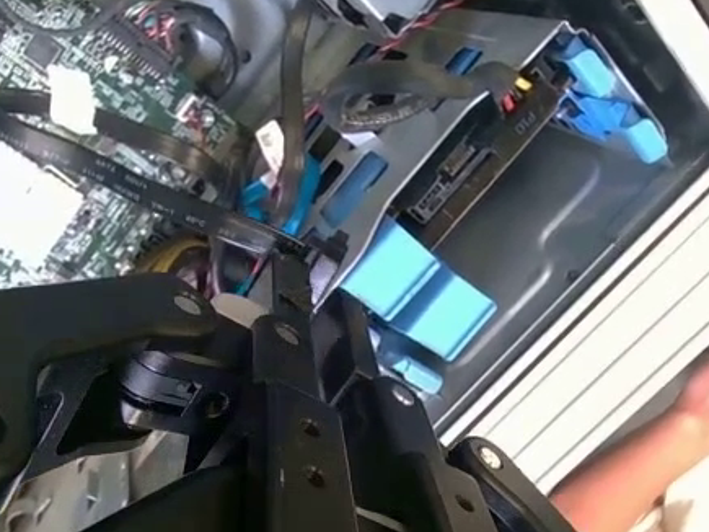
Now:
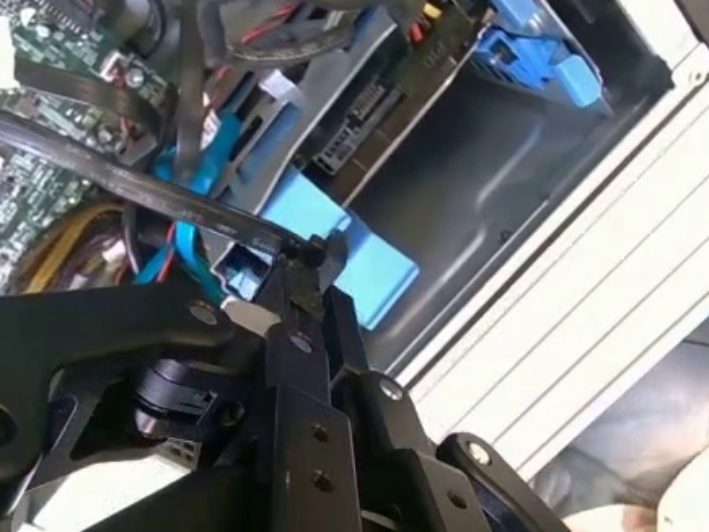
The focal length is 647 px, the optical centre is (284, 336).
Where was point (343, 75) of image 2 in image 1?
[434, 135]
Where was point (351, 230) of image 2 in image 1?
[438, 275]
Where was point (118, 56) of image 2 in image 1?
[194, 99]
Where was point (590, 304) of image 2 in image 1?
[617, 320]
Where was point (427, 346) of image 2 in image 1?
[503, 376]
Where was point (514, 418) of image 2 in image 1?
[542, 429]
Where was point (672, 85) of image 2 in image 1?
out of view
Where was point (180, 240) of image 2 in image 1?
hidden
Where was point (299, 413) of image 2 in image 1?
on the gripper
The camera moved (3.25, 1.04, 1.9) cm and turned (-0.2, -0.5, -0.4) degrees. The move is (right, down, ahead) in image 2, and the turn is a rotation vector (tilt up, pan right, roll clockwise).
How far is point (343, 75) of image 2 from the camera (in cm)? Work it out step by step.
Match in image 1: (434, 135)
Lens distortion: small
Without the rotation = (434, 135) rotated by (0.2, 0.5, 0.4) degrees = (442, 133)
Parallax in x = 442 - 343 = 99 px
Pixels from centre = 442 - 284 = 158 px
Depth = (focal length · move right - pixels from centre · move ahead) / parallax = (647 · 3.25 - 158 · 1.9) / 99 = (2102.75 - 300.2) / 99 = 1802.55 / 99 = 18.2 cm
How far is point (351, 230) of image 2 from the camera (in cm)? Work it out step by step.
Match in image 1: (438, 275)
Lens distortion: small
Without the rotation = (438, 275) rotated by (0.2, 0.5, 0.4) degrees = (444, 274)
Parallax in x = 444 - 351 = 93 px
Pixels from centre = 444 - 284 = 160 px
Depth = (focal length · move right - pixels from centre · move ahead) / parallax = (647 · 3.25 - 160 · 1.9) / 93 = (2102.75 - 304) / 93 = 1798.75 / 93 = 19.3 cm
